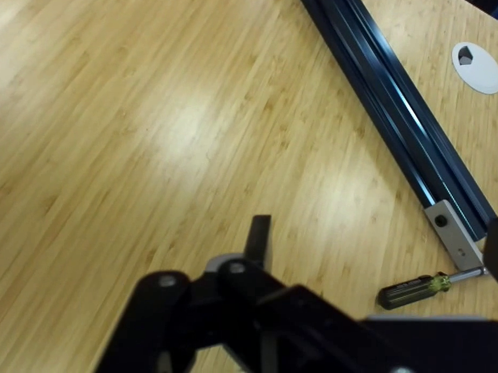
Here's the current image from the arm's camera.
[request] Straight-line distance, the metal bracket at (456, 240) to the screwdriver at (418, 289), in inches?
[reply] About 2.9 in.
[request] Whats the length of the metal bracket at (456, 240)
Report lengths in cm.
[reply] Somewhere around 7.7 cm.
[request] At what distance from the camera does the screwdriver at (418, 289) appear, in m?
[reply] About 0.384 m.
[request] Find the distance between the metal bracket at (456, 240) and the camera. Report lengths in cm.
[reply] I'd say 42.0 cm.
